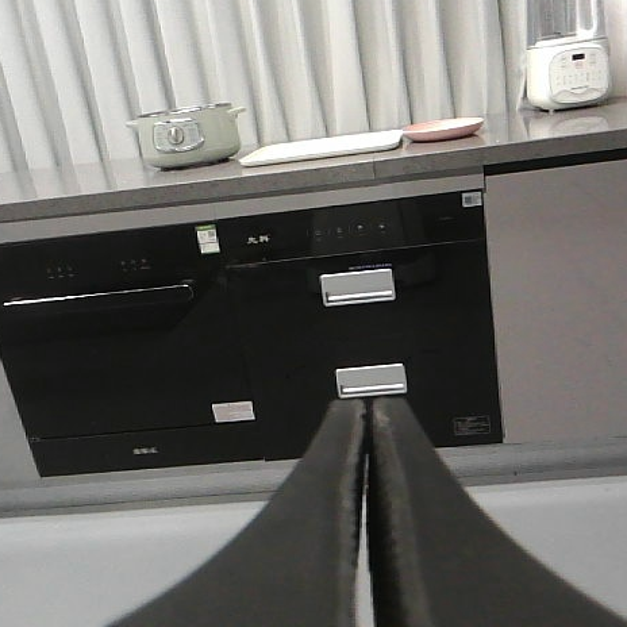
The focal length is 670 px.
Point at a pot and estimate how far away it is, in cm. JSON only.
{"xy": [183, 137], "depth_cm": 160.6}
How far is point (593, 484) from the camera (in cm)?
159.6
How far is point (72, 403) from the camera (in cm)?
166.1
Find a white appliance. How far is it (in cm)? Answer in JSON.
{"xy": [566, 42], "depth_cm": 171.4}
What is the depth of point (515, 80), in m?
1.938
